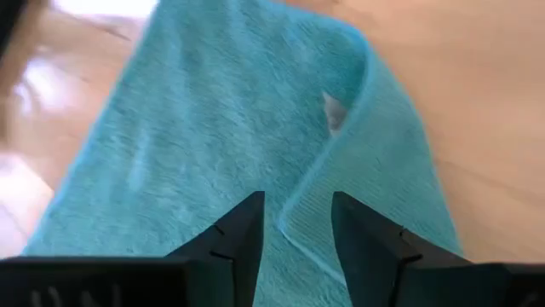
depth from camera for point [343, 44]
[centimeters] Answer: 14.7
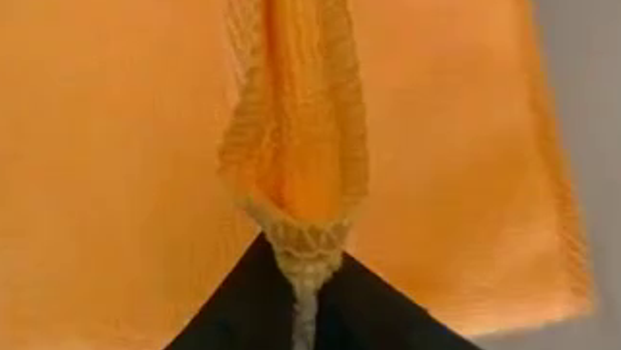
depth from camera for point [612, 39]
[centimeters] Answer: 17.1
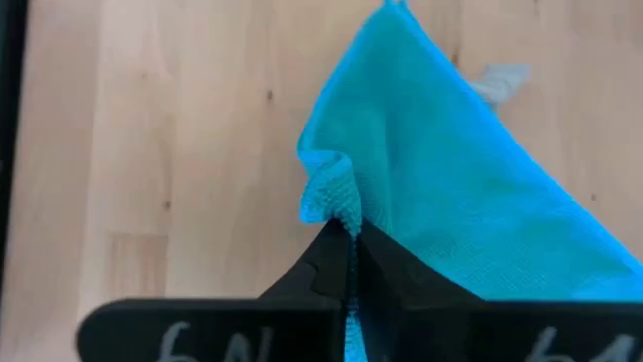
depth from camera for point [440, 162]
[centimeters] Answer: 15.5
